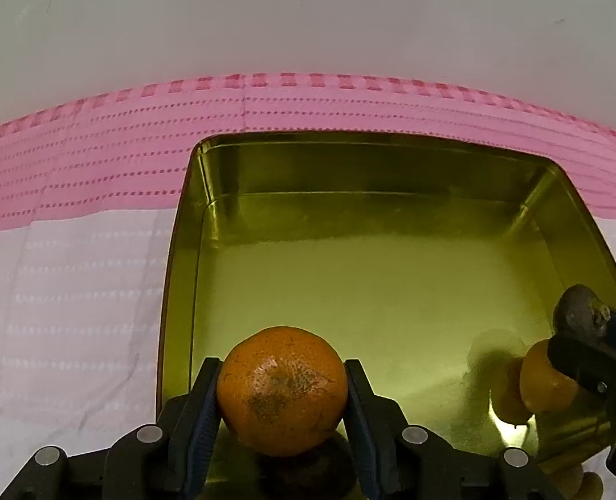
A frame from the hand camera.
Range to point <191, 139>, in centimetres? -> 24.1cm.
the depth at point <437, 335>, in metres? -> 0.172m.
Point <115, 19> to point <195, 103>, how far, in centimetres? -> 11.5cm.
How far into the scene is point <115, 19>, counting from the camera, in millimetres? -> 222mm.
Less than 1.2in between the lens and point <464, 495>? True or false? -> False.
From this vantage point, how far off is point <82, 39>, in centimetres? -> 22.6cm.
